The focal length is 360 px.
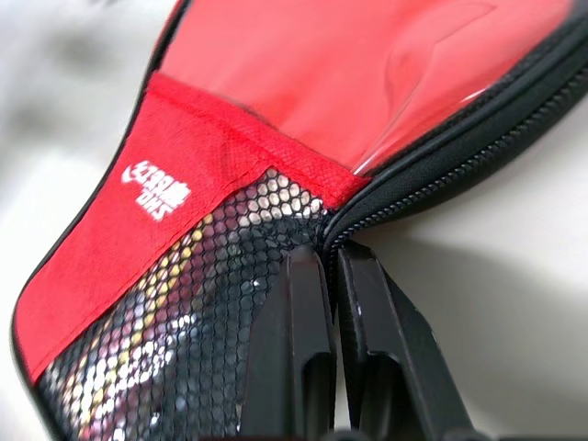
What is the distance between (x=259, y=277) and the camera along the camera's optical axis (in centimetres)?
10.1

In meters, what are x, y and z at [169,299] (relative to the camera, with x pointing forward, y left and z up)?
(0.113, 0.037, -0.025)

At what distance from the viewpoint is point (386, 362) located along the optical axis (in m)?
0.06

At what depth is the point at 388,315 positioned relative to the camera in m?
0.07

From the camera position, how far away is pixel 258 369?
6.0cm

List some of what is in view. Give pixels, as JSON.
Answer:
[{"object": "mesh pocket begins", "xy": [296, 228]}]

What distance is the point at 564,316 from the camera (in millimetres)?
81

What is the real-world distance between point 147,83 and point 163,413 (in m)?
0.14

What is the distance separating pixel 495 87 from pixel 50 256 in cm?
18.2

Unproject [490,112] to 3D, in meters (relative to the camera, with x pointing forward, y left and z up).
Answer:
(0.073, -0.041, 0.022)

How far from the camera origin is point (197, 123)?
12.4 centimetres

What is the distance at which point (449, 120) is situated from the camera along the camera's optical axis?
0.258 ft

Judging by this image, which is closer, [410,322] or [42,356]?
[410,322]

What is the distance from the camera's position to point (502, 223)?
90mm

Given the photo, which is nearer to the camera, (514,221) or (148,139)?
(514,221)

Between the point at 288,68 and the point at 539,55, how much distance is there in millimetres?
70

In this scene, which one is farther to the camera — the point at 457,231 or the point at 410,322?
the point at 457,231
